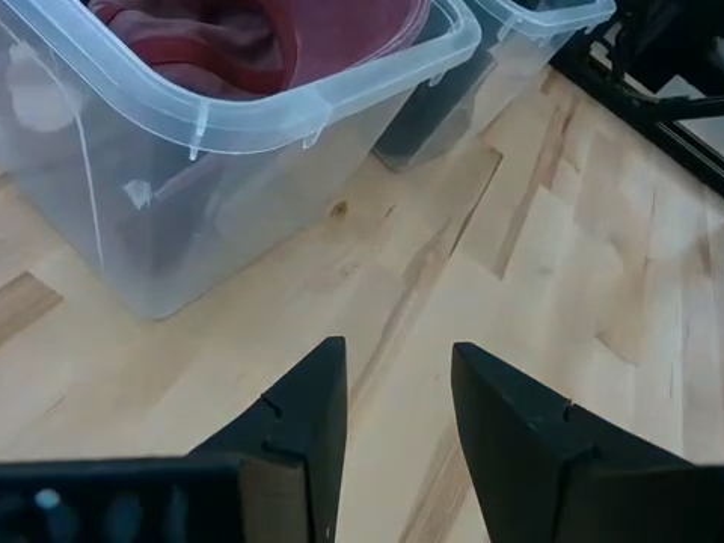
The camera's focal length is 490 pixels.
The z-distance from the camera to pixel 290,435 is 0.065 metres.
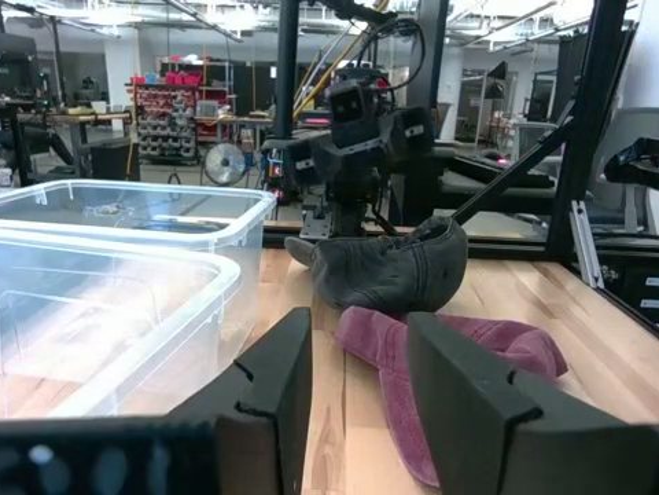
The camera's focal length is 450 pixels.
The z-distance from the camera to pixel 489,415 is 0.066 metres.
